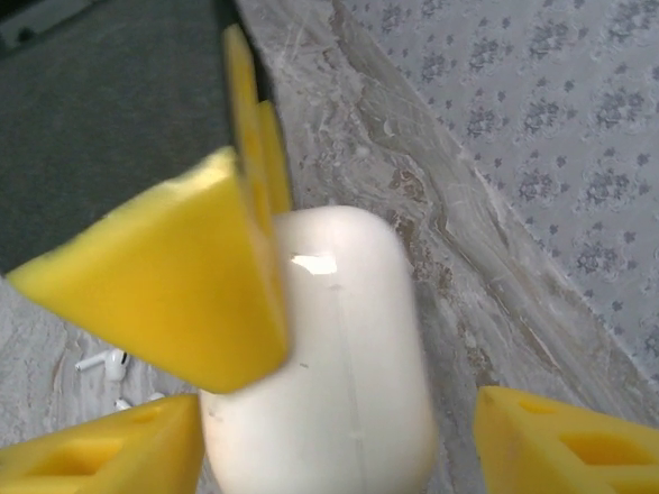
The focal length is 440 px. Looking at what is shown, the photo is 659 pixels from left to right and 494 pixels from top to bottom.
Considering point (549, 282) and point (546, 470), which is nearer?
point (546, 470)

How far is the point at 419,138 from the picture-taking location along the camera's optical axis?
1.918ft

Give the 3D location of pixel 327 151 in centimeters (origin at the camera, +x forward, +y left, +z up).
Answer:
(50.4, 0.3, 11.0)

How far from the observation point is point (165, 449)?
75mm

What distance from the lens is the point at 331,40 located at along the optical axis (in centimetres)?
64.4

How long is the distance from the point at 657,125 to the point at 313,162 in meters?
0.358

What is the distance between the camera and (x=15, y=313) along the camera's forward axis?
0.975 ft

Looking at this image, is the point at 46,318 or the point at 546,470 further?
the point at 46,318

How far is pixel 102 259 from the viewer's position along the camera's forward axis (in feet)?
0.185

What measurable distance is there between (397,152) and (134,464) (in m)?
0.523

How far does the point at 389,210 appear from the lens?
48.6 cm

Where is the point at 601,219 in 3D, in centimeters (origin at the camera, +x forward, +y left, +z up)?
(50.6, -31.8, 3.2)

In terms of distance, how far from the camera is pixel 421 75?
66.1 centimetres

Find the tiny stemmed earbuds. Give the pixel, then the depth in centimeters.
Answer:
(115,366), 29.2 centimeters

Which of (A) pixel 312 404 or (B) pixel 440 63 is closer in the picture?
(A) pixel 312 404

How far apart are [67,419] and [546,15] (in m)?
0.604

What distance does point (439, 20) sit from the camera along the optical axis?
61.1 centimetres

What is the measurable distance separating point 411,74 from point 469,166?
189 millimetres

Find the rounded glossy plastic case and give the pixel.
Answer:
(332, 357)
